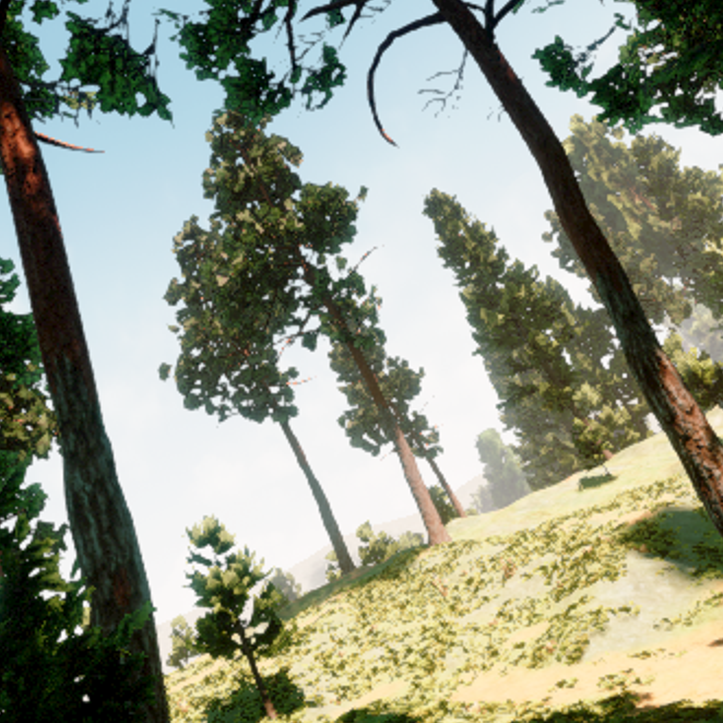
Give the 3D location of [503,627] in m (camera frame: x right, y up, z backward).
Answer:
(4.43, -8.48, -24.32)

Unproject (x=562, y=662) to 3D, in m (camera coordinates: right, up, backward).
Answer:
(5.07, -7.68, -19.72)

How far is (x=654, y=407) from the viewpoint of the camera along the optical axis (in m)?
9.95

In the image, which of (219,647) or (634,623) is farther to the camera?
(219,647)

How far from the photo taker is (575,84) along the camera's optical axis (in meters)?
11.4

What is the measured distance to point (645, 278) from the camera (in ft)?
230

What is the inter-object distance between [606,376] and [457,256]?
70.9 feet

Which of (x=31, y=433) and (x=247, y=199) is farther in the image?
(x=247, y=199)

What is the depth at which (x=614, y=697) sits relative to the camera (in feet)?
51.9

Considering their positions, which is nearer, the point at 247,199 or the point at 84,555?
the point at 84,555

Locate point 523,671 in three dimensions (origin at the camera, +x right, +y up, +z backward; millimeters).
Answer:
(4159, -8131, -20178)

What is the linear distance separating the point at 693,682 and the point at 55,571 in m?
15.8

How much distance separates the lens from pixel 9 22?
14.6 m

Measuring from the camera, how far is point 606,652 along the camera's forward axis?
1922 centimetres

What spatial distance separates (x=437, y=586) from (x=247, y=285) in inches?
739

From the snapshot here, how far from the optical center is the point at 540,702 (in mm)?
16821

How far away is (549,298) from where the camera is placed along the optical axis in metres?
54.3

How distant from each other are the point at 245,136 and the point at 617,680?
119 feet

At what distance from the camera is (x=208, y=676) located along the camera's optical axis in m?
30.3

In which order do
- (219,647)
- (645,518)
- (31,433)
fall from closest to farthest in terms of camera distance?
(219,647) < (645,518) < (31,433)

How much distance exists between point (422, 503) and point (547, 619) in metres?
14.6

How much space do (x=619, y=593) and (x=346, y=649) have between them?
35.8 feet

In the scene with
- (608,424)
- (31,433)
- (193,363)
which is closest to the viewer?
(31,433)
